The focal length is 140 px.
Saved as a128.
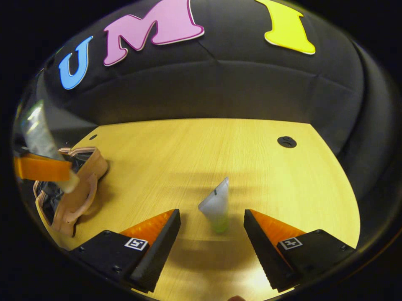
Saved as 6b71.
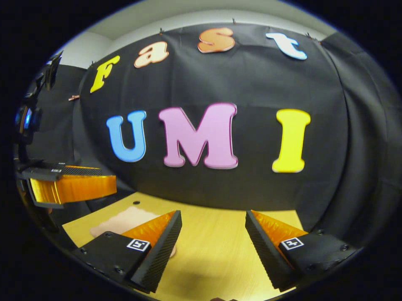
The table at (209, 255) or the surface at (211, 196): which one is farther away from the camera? the surface at (211, 196)
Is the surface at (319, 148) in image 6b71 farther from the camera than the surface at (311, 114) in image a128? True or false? true
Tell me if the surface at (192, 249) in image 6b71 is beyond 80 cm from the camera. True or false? false
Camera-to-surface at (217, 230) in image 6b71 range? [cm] ~51.1 cm
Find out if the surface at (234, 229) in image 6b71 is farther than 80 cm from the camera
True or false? false
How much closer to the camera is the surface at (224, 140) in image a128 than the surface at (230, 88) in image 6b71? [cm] 15.5 cm
